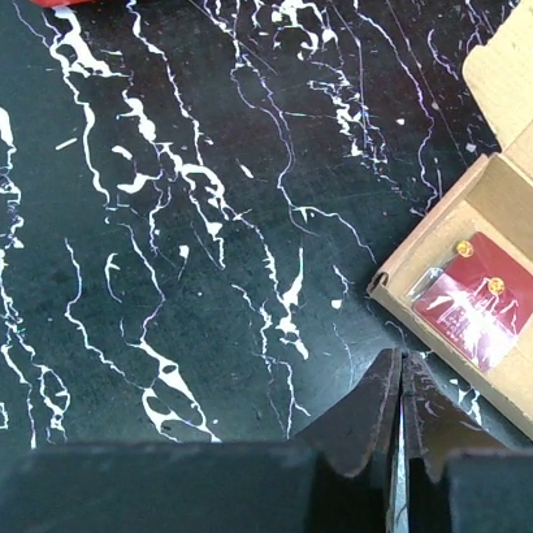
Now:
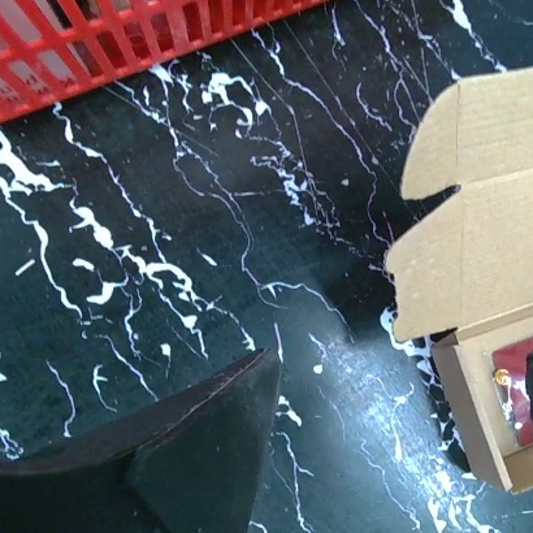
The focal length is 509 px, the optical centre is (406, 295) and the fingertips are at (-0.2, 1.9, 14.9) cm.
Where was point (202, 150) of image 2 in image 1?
[261, 65]
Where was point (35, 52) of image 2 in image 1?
out of view
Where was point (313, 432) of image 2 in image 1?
[319, 369]
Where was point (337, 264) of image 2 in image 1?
[377, 201]
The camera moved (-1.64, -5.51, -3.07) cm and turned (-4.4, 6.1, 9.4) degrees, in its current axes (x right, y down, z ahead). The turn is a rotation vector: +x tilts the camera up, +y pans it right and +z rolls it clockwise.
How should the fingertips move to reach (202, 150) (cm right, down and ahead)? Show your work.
Match in image 1: (261, 65)
Lens distortion: small
Corrected for the turn = (261, 65) rotated by (4.4, -6.1, -9.4) degrees = (151, 39)
Disparity in y = 39 − 150 = -111 px
Pixels from centre = 39 − 295 = -256 px
Depth = (focal length × move down − pixels from centre × move ahead) ÷ disparity = (509 × (-5.51) − (-256) × (-3.07)) ÷ (-111) = (-2804.59 − 785.92) ÷ (-111) = -3590.51 ÷ (-111) = 32.3 cm
Right of the camera ≈ -13.1 cm
Down from the camera ≈ -9.3 cm
Offset = (right, down, depth) − fingertips = (-13.1, -9.3, 32.3) − (-0.2, 1.9, 14.9) = (-12.9, -11.2, 17.4) cm
Would closing now pinch that exact spot? no
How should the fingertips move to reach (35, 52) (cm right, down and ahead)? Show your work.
Match in image 1: out of view, so can't triangulate
Estimated depth ≈ 24.4 cm
Right of the camera ≈ -18.0 cm
Down from the camera ≈ -11.8 cm
Offset = (right, down, depth) − fingertips = (-18.0, -11.8, 24.4) − (-0.2, 1.9, 14.9) = (-17.8, -13.7, 9.5) cm
Would closing now pinch that exact spot? no
